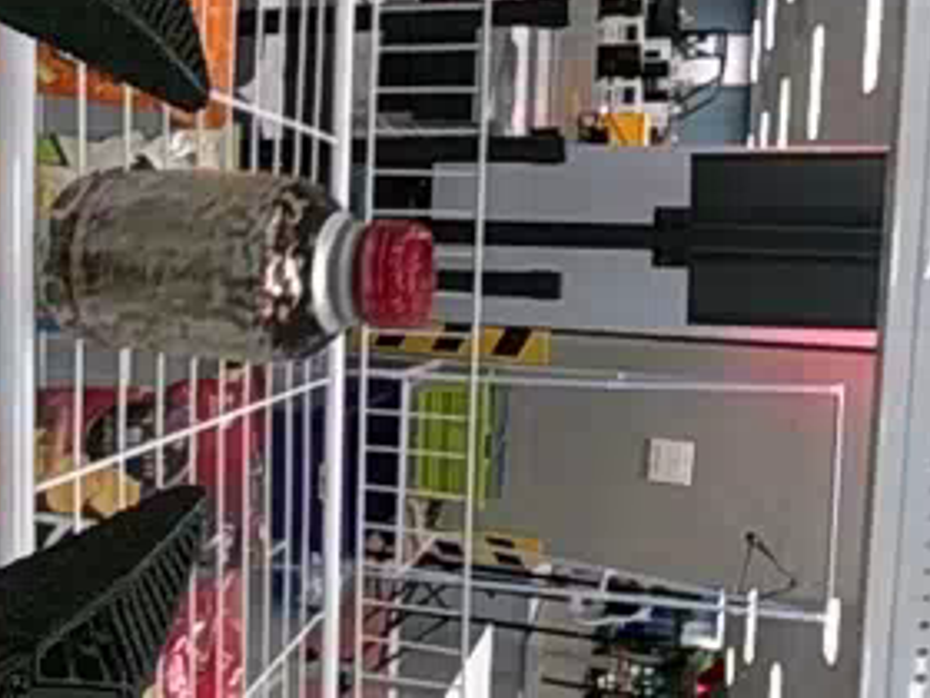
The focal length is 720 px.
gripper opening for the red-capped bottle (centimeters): 6.3
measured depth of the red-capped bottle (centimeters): 22.5
